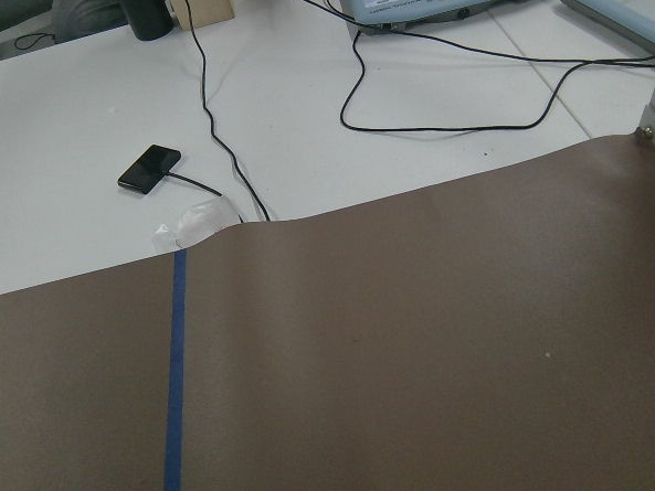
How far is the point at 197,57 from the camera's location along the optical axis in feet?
2.643

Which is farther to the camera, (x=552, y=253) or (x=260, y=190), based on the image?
(x=260, y=190)

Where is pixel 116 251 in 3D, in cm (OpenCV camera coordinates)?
(-23.4, 0.6, 56.8)

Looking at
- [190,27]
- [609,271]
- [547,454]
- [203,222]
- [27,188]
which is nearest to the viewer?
[547,454]

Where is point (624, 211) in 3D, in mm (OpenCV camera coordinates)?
(204, -24, 352)

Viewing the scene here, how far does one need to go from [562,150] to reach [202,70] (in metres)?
0.570

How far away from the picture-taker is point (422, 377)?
308 mm

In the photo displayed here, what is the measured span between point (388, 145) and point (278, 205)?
148 millimetres

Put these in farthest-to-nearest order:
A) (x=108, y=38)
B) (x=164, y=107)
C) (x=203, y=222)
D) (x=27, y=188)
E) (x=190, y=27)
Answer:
(x=108, y=38) > (x=190, y=27) > (x=164, y=107) > (x=27, y=188) > (x=203, y=222)

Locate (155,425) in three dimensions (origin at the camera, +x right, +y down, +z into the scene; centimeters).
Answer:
(-10.8, 11.3, 32.1)

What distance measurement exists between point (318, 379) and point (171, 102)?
557mm

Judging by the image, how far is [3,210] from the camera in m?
0.652

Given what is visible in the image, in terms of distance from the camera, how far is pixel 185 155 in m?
0.658

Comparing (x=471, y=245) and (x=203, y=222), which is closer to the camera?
(x=471, y=245)

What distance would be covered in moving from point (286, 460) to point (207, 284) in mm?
147

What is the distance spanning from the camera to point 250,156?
2.080 ft

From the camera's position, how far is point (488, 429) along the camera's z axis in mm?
282

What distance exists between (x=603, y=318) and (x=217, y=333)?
9.73 inches

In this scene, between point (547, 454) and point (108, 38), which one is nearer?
point (547, 454)

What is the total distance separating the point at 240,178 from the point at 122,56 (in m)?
0.415

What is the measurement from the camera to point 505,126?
23.00 inches

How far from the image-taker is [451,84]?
65.0cm

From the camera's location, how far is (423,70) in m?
0.678
